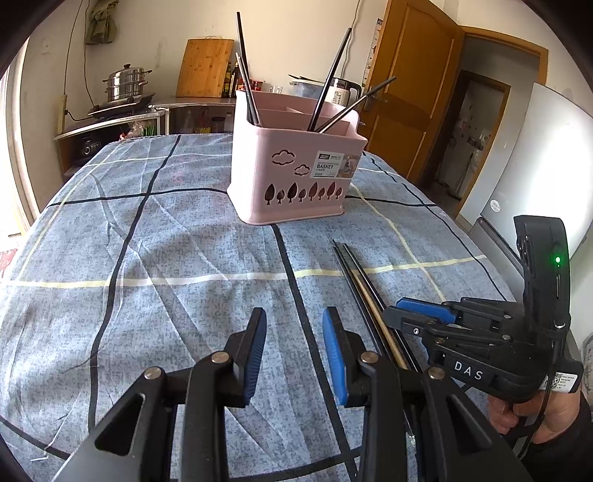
In this image, the depth of the point at (302,159) is roughly 22.4 cm.
The point at (437,113) has a depth from the camera of 127.6 cm.
In the real scene, the point at (302,159) and the point at (143,269) are separated by 18.9 cm, point to point.
The picture puts the point at (307,446) at a depth of 10.3 cm.
The point at (362,388) has a depth from the camera of 6.6 cm.
From where the picture was taken, the point at (143,269) is about 17.1 cm away.
distance from the point at (307,446) to the point at (289,216) is roughly 23.4 cm
The additional distance from the camera to the point at (440,99), beyond the point at (289,216), is 91.3 cm.
